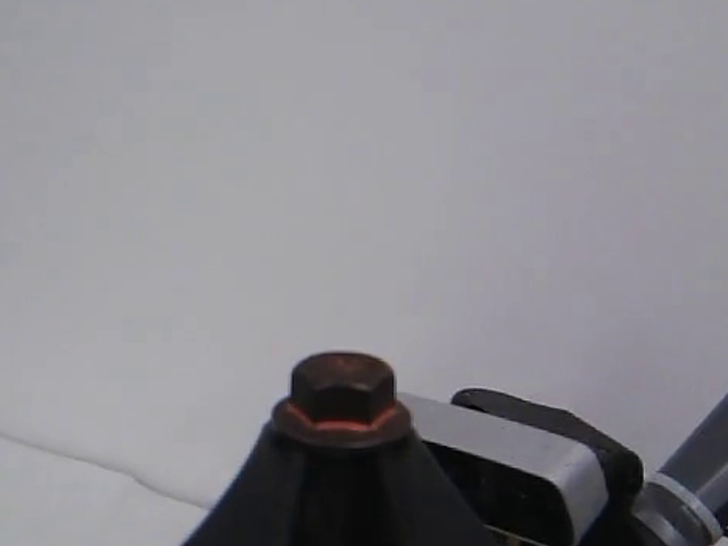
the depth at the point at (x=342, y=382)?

The camera is 4.1 inches from the point at (x=342, y=382).

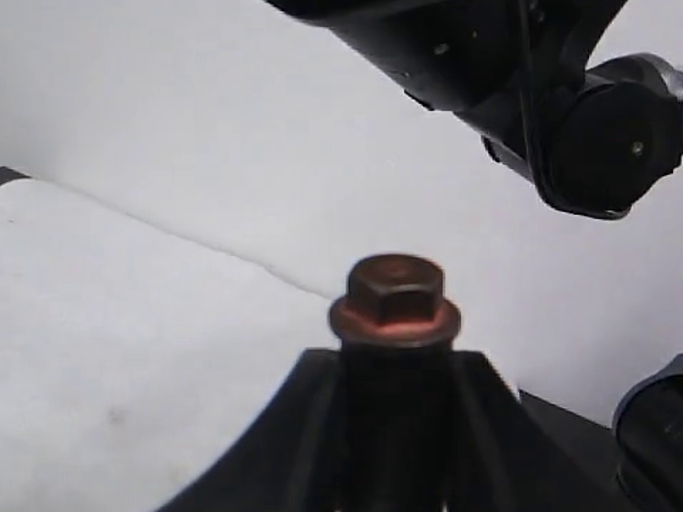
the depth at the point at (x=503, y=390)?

The camera is 4.0 inches from the point at (x=503, y=390).

